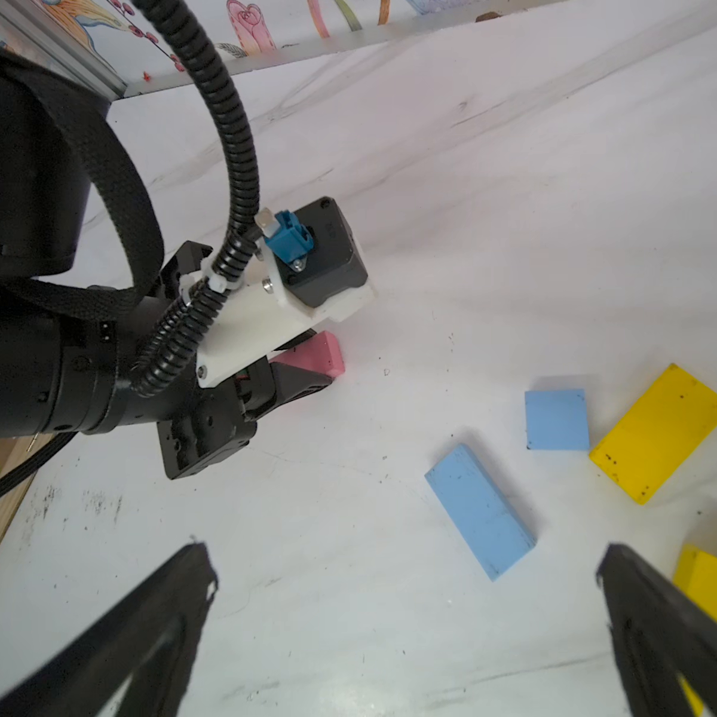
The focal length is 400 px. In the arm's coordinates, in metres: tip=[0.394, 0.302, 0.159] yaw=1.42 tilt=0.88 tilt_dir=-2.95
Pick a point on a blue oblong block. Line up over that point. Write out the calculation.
Blue oblong block: at (479, 510)
Spot straight below the gripper: (498, 535)
Error right in the picture ≈ -0.009 m
Error up in the picture ≈ 0.011 m
Picture right, in the arm's axes = (cos(yaw), sin(yaw)) = (cos(1.42), sin(1.42)) = (0.150, 0.989)
Picture up, in the arm's axes = (-sin(yaw), cos(yaw)) = (-0.989, 0.150)
Move = error right * picture right + error up * picture up = -0.009 * (0.150, 0.989) + 0.011 * (-0.989, 0.150) = (-0.012, -0.007) m
New position = tip + move = (0.394, 0.302) + (-0.012, -0.007) = (0.382, 0.295) m
Distance to move = sqrt((-0.012)^2 + (-0.007)^2) = 0.014 m
Already lined up (within 0.02 m)? 0.014 < 0.02, so yes
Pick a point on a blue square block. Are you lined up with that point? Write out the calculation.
Blue square block: at (557, 419)
Spot straight below the gripper: (498, 535)
Error right in the picture ≈ 0.035 m
Error up in the picture ≈ 0.054 m
Picture right, in the arm's axes = (cos(yaw), sin(yaw)) = (cos(1.42), sin(1.42)) = (0.150, 0.989)
Picture up, in the arm's axes = (-sin(yaw), cos(yaw)) = (-0.989, 0.150)
Move = error right * picture right + error up * picture up = 0.035 * (0.150, 0.989) + 0.054 * (-0.989, 0.150) = (-0.048, 0.043) m
New position = tip + move = (0.394, 0.302) + (-0.048, 0.043) = (0.346, 0.345) m
Distance to move = sqrt((-0.048)^2 + 0.043^2) = 0.064 m
Lined up (within 0.02 m)? 0.064 >= 0.02, so no
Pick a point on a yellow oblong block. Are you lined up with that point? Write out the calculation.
Yellow oblong block: at (659, 432)
Spot straight below the gripper: (498, 535)
Error right in the picture ≈ 0.081 m
Error up in the picture ≈ 0.045 m
Picture right, in the arm's axes = (cos(yaw), sin(yaw)) = (cos(1.42), sin(1.42)) = (0.150, 0.989)
Picture up, in the arm's axes = (-sin(yaw), cos(yaw)) = (-0.989, 0.150)
Move = error right * picture right + error up * picture up = 0.081 * (0.150, 0.989) + 0.045 * (-0.989, 0.150) = (-0.032, 0.087) m
New position = tip + move = (0.394, 0.302) + (-0.032, 0.087) = (0.362, 0.389) m
Distance to move = sqrt((-0.032)^2 + 0.087^2) = 0.093 m
Lined up (within 0.02 m)? 0.093 >= 0.02, so no
